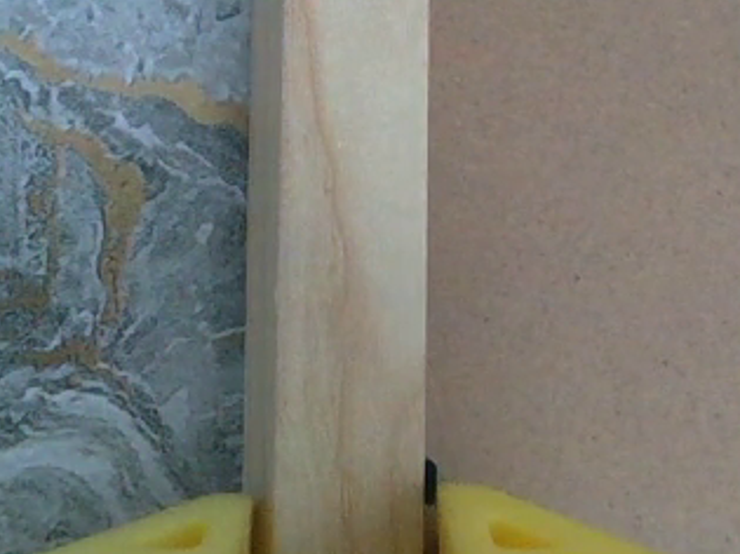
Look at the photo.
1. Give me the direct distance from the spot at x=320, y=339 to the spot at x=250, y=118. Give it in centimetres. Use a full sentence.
Measured point to point, the spot at x=320, y=339 and the spot at x=250, y=118 are 3 cm apart.
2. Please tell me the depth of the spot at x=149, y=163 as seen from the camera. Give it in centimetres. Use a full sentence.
Looking through the camera, the spot at x=149, y=163 is about 10 cm away.
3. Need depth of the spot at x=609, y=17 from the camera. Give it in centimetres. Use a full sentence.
The spot at x=609, y=17 lies at roughly 11 cm from the camera.
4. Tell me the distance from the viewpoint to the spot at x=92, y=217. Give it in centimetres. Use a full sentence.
Seen from the camera, the spot at x=92, y=217 lies at a depth of 9 cm.
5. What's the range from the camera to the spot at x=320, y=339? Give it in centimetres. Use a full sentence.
Looking through the camera, the spot at x=320, y=339 is about 9 cm away.
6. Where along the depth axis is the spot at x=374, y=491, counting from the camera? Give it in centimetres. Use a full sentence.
The depth of the spot at x=374, y=491 is 9 cm.
